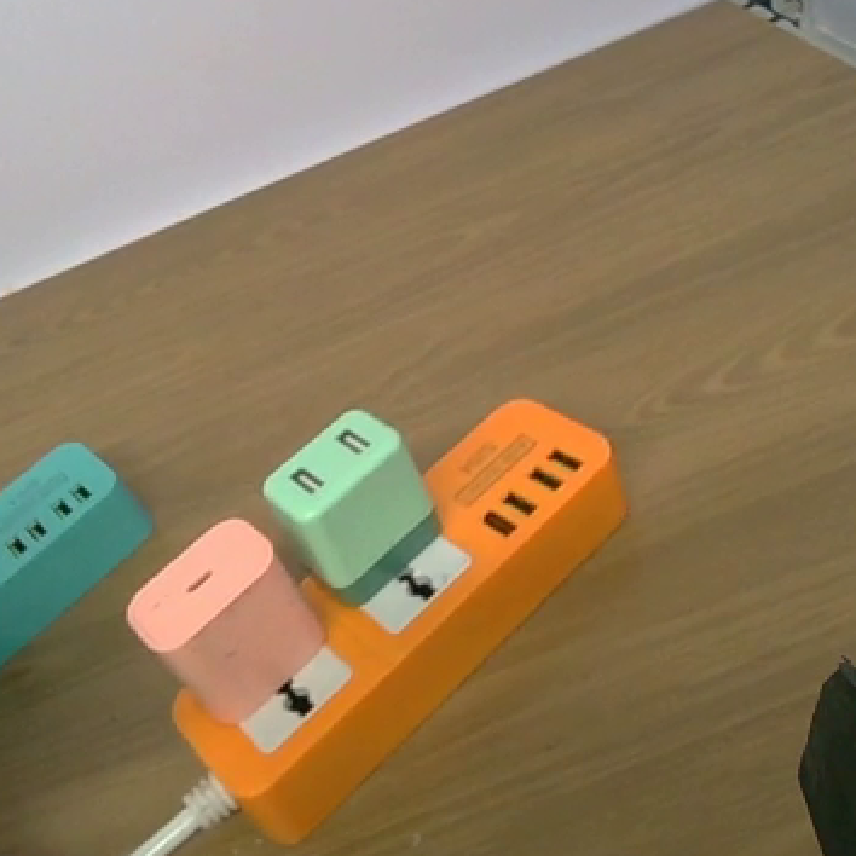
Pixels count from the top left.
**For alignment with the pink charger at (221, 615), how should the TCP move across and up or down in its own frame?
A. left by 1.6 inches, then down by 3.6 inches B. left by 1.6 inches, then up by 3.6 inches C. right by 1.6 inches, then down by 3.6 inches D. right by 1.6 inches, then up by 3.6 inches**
A

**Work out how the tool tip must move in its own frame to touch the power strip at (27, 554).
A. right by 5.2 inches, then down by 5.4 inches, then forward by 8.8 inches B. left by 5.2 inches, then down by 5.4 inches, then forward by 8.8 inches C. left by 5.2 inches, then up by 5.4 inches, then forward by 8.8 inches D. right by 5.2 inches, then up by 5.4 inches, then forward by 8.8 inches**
B

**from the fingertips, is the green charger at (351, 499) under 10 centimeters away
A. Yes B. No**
B

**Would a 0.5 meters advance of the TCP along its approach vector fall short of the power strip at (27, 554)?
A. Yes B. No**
B

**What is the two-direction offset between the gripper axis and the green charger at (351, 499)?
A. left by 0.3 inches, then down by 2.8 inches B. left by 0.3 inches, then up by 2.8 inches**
A

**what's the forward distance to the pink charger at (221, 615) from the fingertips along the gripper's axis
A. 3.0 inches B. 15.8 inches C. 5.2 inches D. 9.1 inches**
C

